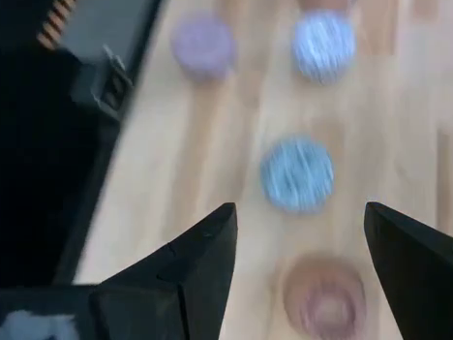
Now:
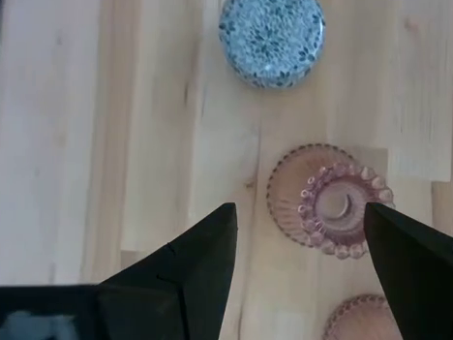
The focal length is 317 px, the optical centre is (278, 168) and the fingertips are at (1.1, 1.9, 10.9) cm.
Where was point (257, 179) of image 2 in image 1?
[278, 283]
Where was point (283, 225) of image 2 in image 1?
[292, 318]
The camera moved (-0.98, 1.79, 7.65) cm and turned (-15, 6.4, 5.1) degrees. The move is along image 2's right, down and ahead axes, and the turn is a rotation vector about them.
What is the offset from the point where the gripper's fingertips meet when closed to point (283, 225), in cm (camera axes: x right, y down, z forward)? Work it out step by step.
Same point in image 1: (292, 318)
Lens distortion: small, but there's too little parallax to triangulate reliably
Depth by eye ≈ 21.5 cm
Right of the camera = (x - centre x) · depth / focal length = (283 - 278) · 21.5 / 317 = 0.3 cm
Down from the camera = (y - centre y) · depth / focal length = (225 - 168) · 21.5 / 317 = 3.9 cm
Offset = (right, down, depth) - fingertips = (0.3, 3.9, 21.5) - (1.1, 1.9, 10.9) = (-0.8, 2.0, 10.6) cm
Between the fingers? no
